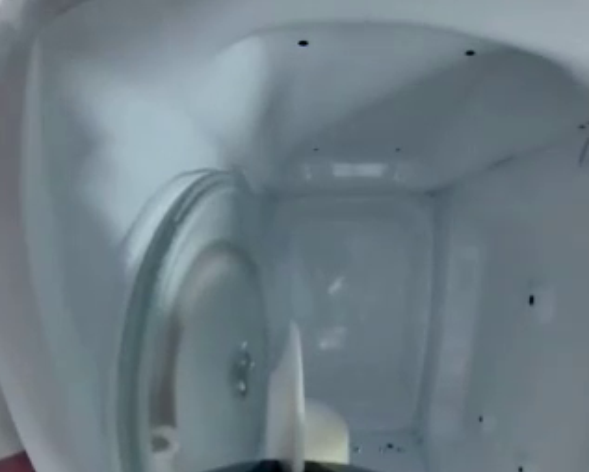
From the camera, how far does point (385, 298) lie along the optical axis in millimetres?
293

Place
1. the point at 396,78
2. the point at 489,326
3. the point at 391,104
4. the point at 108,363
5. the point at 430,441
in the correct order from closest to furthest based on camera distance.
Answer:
1. the point at 108,363
2. the point at 396,78
3. the point at 391,104
4. the point at 489,326
5. the point at 430,441

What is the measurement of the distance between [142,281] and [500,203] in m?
0.236

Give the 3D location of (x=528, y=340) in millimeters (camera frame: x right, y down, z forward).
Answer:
(163, 61, 153)

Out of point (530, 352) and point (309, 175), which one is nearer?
point (530, 352)

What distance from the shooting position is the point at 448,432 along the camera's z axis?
0.707ft

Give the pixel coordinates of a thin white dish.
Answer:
(292,404)

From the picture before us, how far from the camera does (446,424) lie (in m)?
0.222

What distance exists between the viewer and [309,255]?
300 mm

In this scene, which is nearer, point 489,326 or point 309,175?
point 489,326

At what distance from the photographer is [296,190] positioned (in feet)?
0.930

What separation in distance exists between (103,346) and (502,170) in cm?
25.7

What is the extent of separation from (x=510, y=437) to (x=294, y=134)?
0.870 feet

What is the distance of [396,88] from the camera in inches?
5.45

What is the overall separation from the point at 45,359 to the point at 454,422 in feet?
1.029

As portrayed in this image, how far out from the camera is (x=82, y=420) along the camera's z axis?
5.3 cm

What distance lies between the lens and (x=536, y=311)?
0.498 ft

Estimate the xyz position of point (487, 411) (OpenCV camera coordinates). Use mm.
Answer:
(166, 134, 177)
